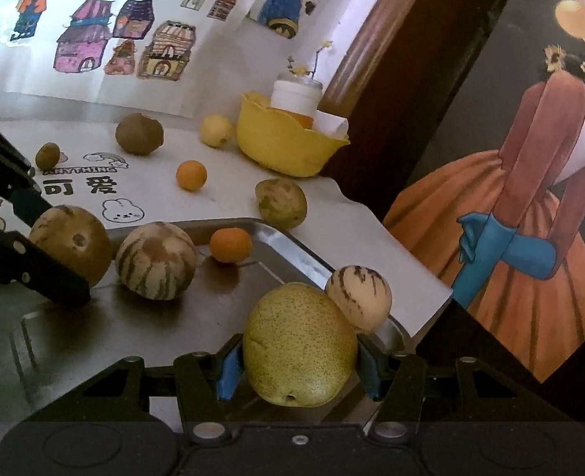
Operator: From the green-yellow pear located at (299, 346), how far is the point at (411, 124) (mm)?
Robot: 726 mm
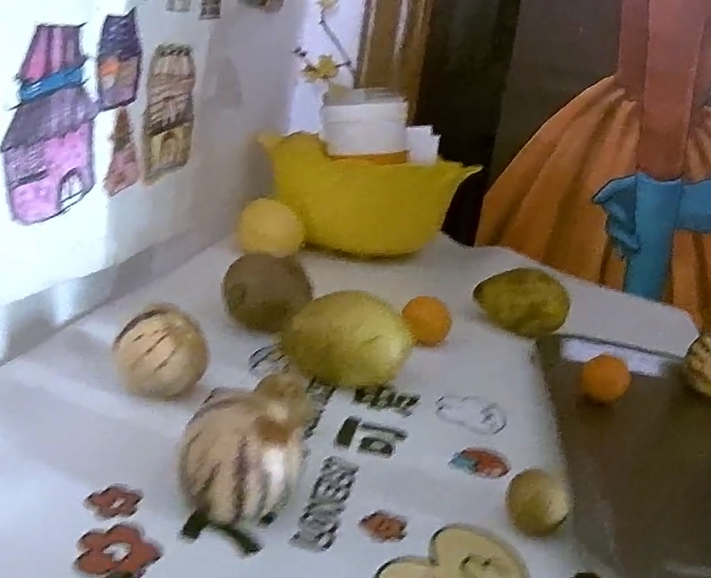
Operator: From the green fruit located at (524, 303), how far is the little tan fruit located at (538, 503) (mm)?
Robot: 252 mm
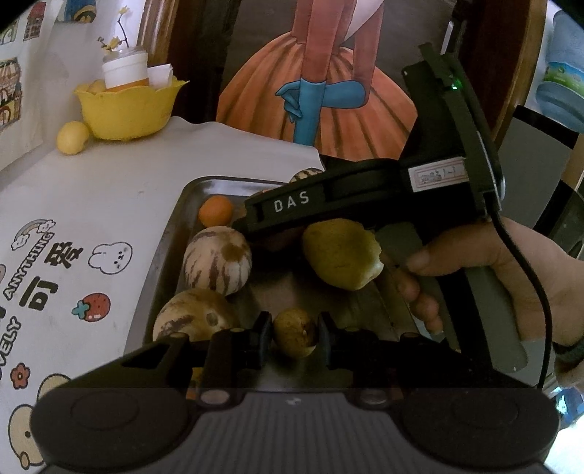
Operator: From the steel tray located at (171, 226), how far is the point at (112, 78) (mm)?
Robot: 323 mm
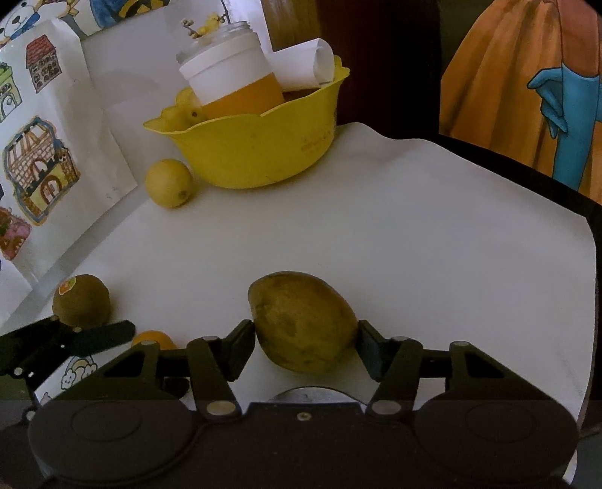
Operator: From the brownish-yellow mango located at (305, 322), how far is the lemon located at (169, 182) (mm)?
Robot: 229 mm
